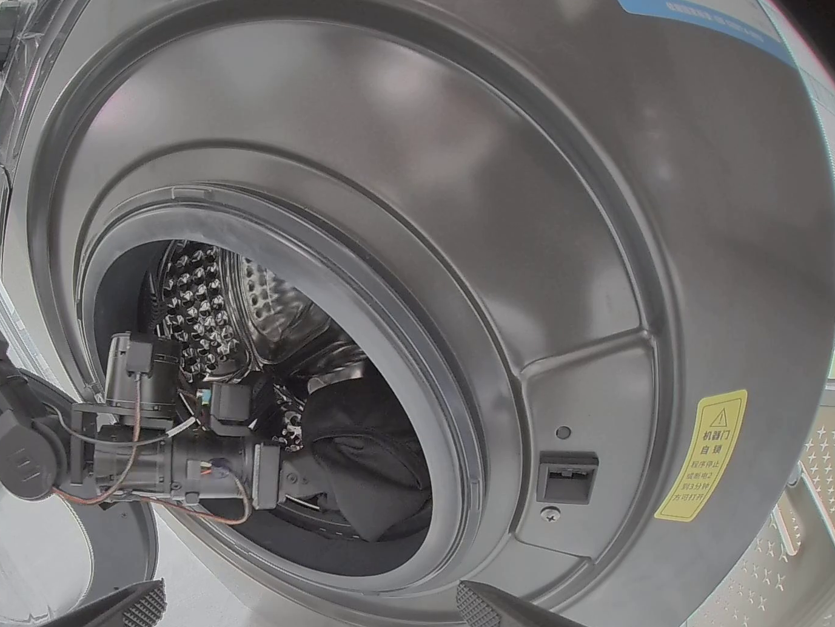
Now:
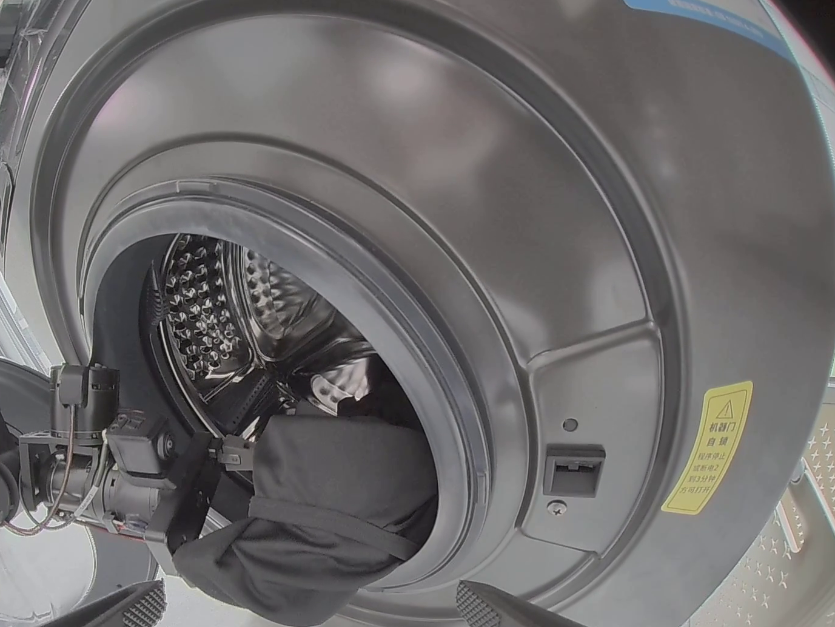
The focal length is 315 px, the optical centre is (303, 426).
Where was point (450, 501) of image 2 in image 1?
[444, 507]
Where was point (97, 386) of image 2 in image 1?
moved
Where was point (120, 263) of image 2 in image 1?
[118, 268]
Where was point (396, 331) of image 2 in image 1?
[389, 338]
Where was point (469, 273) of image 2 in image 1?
[462, 281]
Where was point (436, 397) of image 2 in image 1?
[430, 404]
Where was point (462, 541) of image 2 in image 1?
[457, 545]
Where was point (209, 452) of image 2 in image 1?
moved
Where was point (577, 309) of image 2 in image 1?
[572, 314]
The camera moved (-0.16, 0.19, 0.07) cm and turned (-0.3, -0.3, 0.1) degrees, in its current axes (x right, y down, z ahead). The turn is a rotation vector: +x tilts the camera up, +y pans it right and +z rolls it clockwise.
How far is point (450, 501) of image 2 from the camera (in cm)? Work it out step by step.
In image 1: (444, 507)
Lens distortion: too large to triangulate
Depth by eye ≈ 13.7 cm
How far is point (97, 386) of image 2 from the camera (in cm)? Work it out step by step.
In image 1: it moved, so can't triangulate
Depth by eye ≈ 19.9 cm
